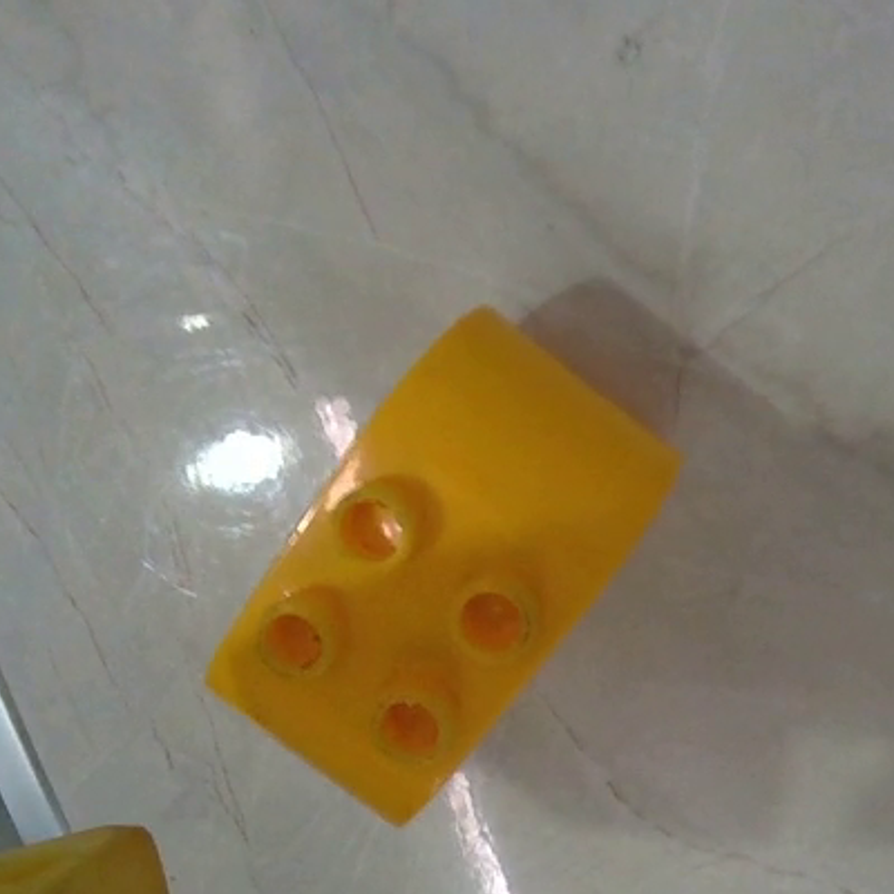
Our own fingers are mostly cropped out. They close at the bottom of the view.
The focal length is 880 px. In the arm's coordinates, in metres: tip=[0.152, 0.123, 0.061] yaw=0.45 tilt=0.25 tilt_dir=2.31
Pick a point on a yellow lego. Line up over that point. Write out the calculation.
Yellow lego: at (495, 492)
Spot straight below the gripper: (586, 697)
Gap right in the image ≈ -0.009 m
Gap up in the image ≈ 0.040 m
Image right, in the arm's axes = (cos(yaw), sin(yaw)) = (cos(0.45), sin(0.45)) = (0.900, 0.435)
Image up, in the arm's axes = (-sin(yaw), cos(yaw)) = (-0.435, 0.900)
Move = gap right × image right + gap up × image up = -0.009 × (0.900, 0.435) + 0.040 × (-0.435, 0.900) = (-0.025, 0.032) m
New position = tip + move = (0.152, 0.123) + (-0.025, 0.032) = (0.127, 0.155) m
Length of the move = √((-0.025)² + 0.032²) = 0.041 m
Lined up before the move (within 0.02 m)? 0.041 ≥ 0.02, so no
